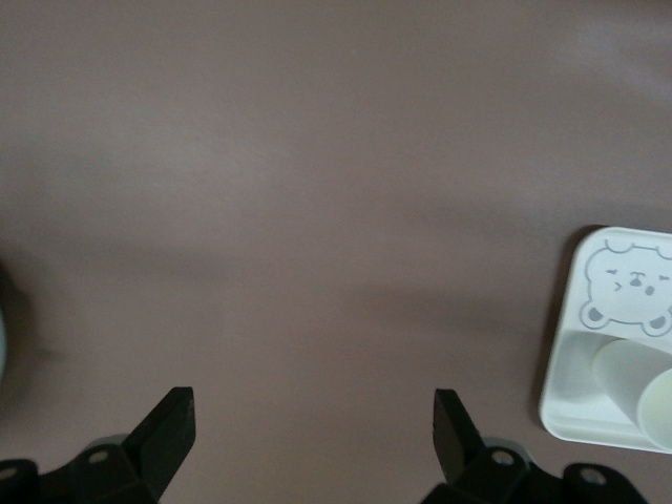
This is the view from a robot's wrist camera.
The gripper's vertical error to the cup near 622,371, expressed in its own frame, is 5.9 centimeters down.
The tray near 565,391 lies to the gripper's right.
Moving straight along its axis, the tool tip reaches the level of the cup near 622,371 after 19.6 centimeters.
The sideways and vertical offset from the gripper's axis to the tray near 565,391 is 24.3 centimeters right and 9.8 centimeters down.
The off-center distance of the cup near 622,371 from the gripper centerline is 26.5 centimeters right.
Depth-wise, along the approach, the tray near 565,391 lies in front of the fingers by 24.4 centimeters.
